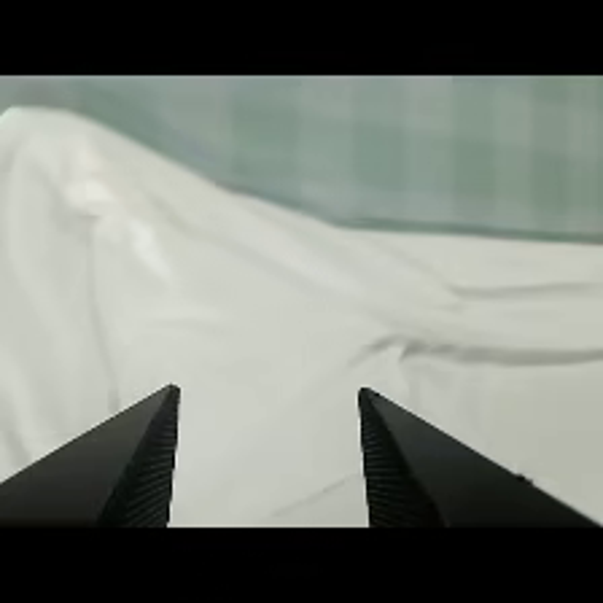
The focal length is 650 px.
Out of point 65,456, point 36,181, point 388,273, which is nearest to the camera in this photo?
point 65,456

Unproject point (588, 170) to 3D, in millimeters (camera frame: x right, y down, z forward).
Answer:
(221, -102, 466)

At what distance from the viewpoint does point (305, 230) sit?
35.0 centimetres

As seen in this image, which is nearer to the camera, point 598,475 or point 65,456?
point 65,456

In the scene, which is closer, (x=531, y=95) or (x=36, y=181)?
(x=36, y=181)

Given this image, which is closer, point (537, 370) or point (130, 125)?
point (130, 125)

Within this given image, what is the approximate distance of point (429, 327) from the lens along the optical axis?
404 mm

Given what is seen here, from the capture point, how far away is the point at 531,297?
1.473 feet

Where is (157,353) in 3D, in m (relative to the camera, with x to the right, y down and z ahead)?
(-0.060, 0.020, 0.315)

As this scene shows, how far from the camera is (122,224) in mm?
299

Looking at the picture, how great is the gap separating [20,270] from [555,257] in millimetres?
356

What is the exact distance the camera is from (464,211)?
1.339ft

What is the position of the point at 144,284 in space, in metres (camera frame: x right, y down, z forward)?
(-0.065, -0.013, 0.308)

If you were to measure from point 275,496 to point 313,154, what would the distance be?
188mm

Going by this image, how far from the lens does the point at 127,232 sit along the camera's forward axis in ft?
0.99

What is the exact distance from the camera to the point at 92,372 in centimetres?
30.0

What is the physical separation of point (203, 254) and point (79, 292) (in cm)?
6.3

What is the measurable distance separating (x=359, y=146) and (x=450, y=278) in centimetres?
10.7

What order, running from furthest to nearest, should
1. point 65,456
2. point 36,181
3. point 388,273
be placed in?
point 388,273
point 36,181
point 65,456

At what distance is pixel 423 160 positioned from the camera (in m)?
0.39

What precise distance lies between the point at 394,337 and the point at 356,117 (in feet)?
0.43

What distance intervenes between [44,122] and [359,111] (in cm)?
16.9

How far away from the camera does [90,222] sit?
29.1cm
